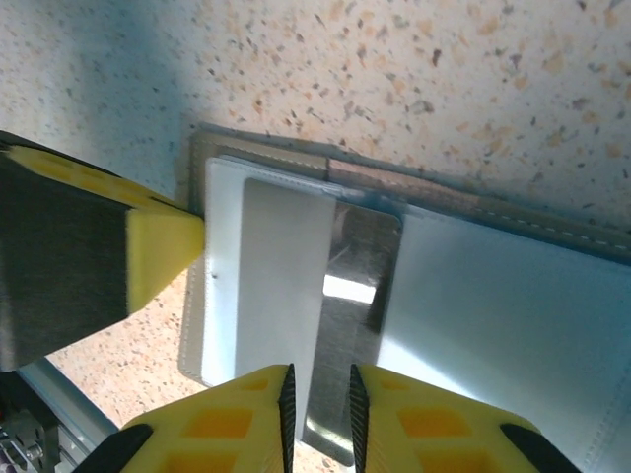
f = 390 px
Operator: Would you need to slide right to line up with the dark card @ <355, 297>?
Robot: Yes.
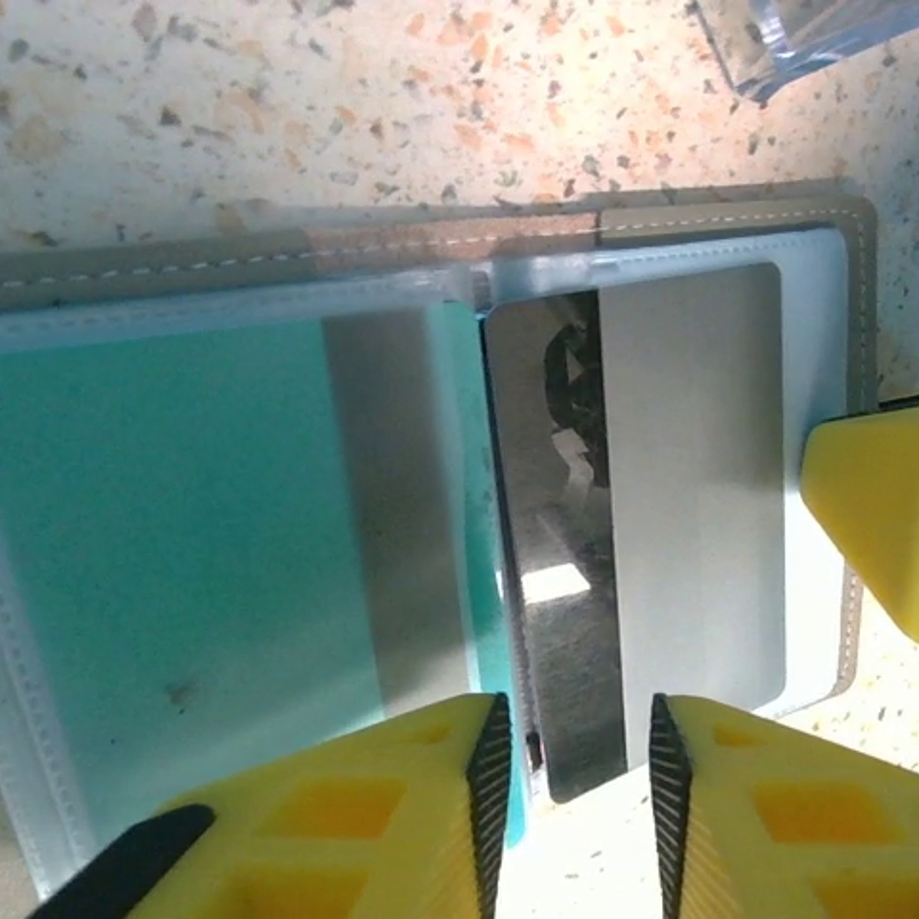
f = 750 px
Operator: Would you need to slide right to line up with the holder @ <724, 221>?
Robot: Yes.
